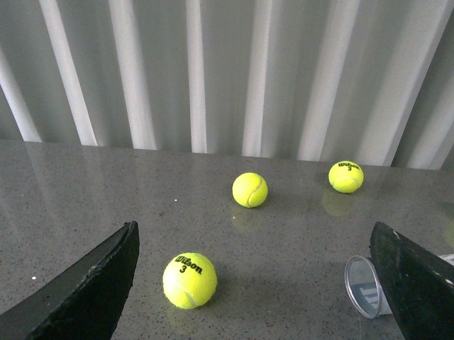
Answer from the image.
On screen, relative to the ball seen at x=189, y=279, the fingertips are higher.
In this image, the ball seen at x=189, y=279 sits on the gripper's left.
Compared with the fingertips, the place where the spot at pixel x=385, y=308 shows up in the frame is lower.
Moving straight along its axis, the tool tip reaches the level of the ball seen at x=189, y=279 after 15.1 centimeters.
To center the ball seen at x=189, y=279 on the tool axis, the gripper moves 5.3 centimeters to the left and 20.7 centimeters down.
